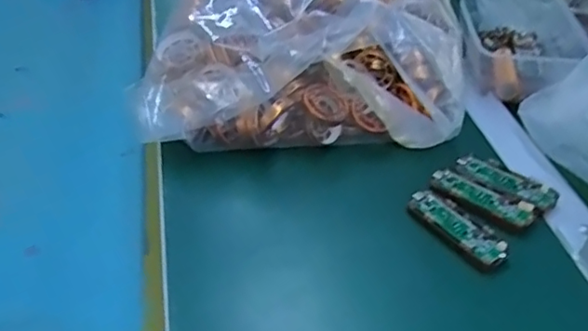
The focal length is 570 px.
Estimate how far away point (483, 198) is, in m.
0.458
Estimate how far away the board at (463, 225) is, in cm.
44.1
